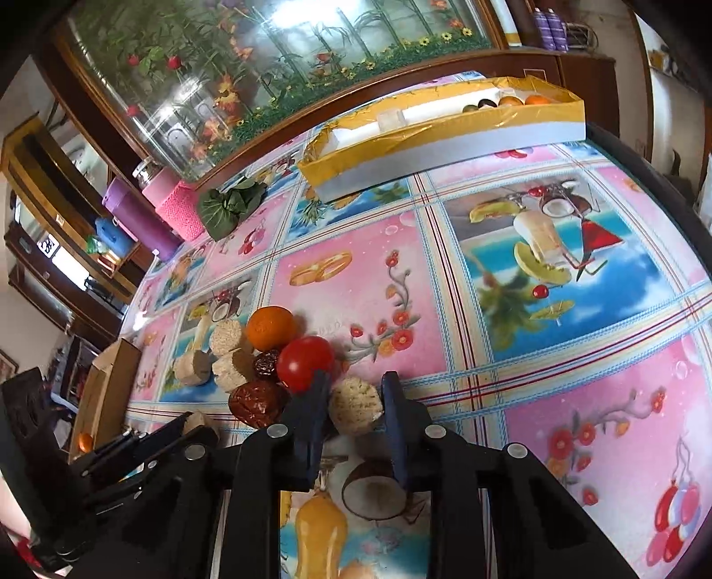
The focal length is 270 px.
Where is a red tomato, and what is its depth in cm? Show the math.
Location: (307, 354)
Edges: (280, 379), (329, 343)
Apparent size = sqrt((329 - 280)**2 + (379 - 343)**2) = 61 px
Actual size ~ 3.2 cm
Depth = focal length * actual size / apparent size = 270 * 3.2 / 61 = 14.2 cm
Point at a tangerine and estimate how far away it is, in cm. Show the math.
Location: (270, 328)
Edges: (265, 306), (276, 347)
Apparent size = sqrt((276 - 265)**2 + (347 - 306)**2) = 42 px
Actual size ~ 2.6 cm
Depth = focal length * actual size / apparent size = 270 * 2.6 / 42 = 16.7 cm
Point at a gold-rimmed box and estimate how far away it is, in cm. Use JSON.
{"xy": [352, 155], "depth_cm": 20.8}
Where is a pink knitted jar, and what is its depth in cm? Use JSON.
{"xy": [176, 209], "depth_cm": 39.0}
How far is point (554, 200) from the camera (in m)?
0.140
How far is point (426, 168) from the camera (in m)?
0.216
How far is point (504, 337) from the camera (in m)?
0.114
